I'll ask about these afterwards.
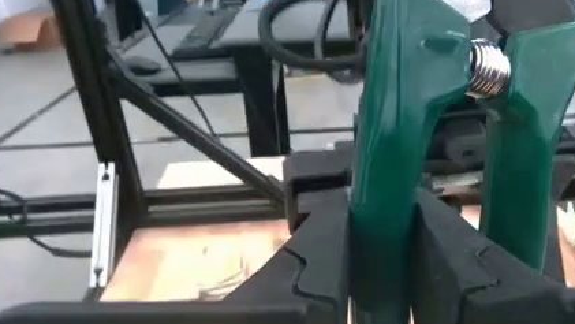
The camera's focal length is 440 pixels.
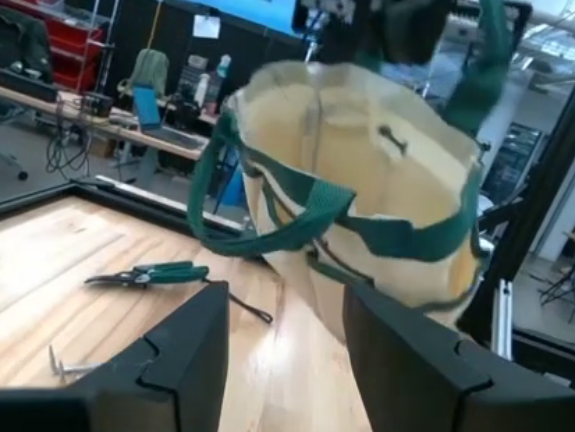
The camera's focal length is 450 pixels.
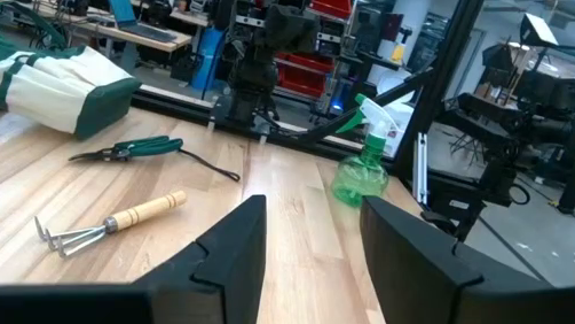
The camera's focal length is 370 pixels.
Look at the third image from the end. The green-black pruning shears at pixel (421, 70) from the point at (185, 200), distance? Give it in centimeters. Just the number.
61.9

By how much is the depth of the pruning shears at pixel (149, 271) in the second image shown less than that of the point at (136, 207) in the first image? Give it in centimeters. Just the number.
9.0

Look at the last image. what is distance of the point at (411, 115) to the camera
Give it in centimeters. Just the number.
78.6

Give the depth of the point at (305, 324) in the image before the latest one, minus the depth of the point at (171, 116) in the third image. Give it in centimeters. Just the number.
-13.5

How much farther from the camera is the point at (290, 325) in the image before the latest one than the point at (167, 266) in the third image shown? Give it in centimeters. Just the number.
51.4

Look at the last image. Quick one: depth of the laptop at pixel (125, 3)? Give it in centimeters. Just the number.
207.4

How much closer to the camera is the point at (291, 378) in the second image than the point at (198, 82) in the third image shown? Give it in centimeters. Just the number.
304.5

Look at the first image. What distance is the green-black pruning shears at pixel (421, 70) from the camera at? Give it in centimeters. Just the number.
8.2

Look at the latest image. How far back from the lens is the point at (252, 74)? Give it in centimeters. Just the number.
69.4

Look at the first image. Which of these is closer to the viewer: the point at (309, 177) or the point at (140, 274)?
point at (309, 177)

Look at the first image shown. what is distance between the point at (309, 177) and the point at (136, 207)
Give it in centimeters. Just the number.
48.0

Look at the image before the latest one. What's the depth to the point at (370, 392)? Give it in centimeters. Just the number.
9.0

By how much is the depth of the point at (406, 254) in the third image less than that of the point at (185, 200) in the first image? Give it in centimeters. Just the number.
59.6

